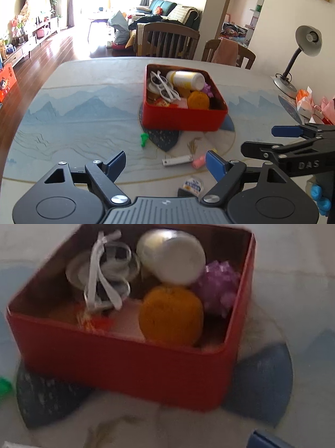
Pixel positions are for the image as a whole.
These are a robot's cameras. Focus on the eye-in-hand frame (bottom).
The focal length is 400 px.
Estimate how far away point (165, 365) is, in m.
0.28
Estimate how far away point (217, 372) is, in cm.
26.9
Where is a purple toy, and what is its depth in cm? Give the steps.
Pixel: (216, 286)
Edges: (201, 275), (235, 301)
Span in the image = sqrt((235 - 201)^2 + (301 - 275)^2) = 43 px
True span: about 3.6 cm
Distance = focal length * true span / span in the image = 400 * 3.6 / 43 = 33.5 cm
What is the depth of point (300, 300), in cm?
37.8
